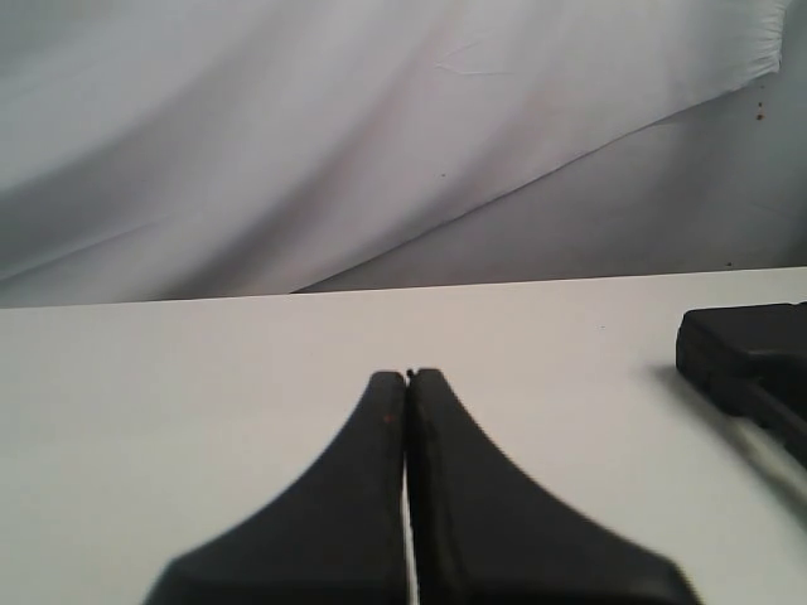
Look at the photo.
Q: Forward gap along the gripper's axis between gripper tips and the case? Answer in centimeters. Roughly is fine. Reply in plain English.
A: 31 centimeters ahead.
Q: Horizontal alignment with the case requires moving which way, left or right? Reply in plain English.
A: Right, as far as I can tell.
